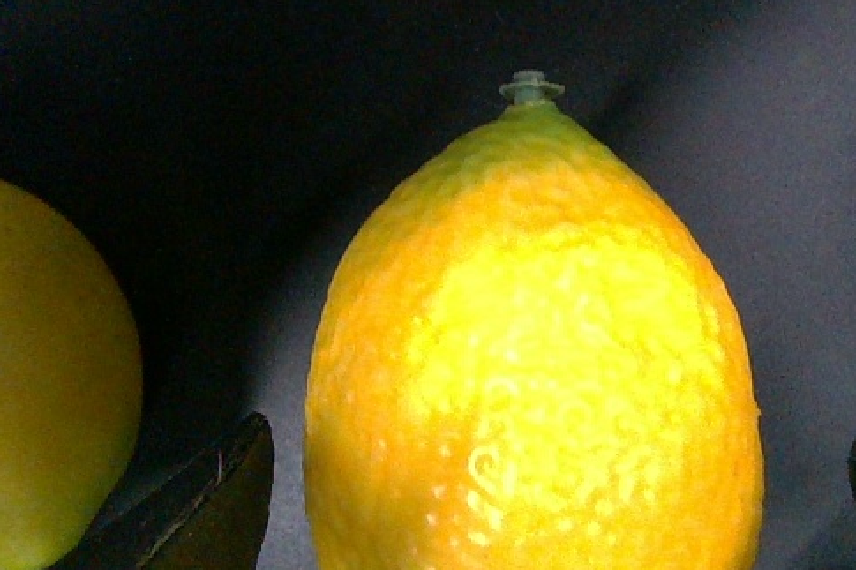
Fingers up or down in cam image for the lemon at 540,387: up
